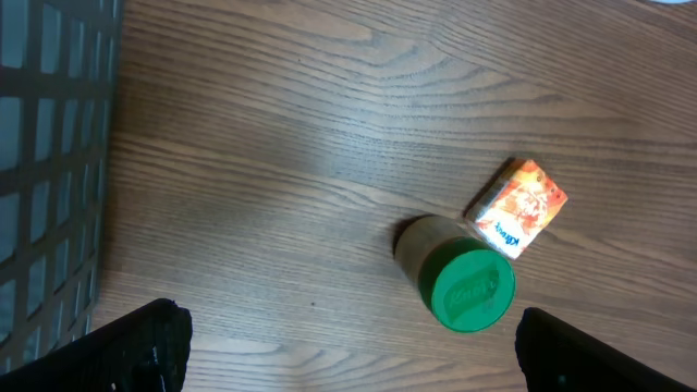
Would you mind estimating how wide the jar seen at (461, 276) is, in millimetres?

59

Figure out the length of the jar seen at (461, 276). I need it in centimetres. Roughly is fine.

10

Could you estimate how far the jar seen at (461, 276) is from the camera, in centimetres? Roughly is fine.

25

